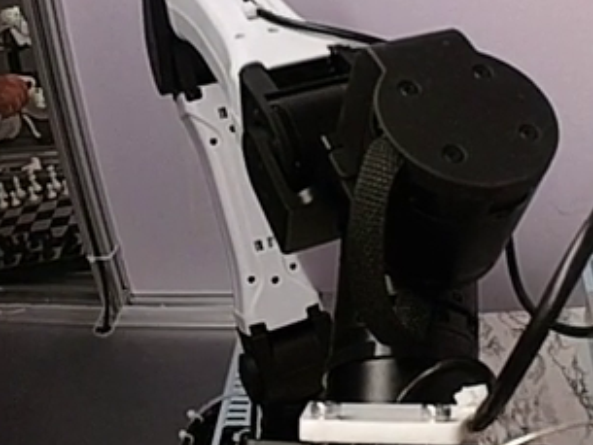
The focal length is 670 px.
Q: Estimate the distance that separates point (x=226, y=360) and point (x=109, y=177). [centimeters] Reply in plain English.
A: The Euclidean distance from point (x=226, y=360) to point (x=109, y=177) measures 24.5 cm.
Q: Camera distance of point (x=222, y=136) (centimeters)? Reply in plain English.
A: Point (x=222, y=136) is at a depth of 48.4 cm.
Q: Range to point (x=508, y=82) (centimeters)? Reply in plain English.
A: Point (x=508, y=82) appears at a camera distance of 19.9 cm.
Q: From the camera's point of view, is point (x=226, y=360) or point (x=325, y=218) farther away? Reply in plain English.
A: Checking point (x=325, y=218) against point (x=226, y=360), the farther from the camera turns out to be point (x=226, y=360).
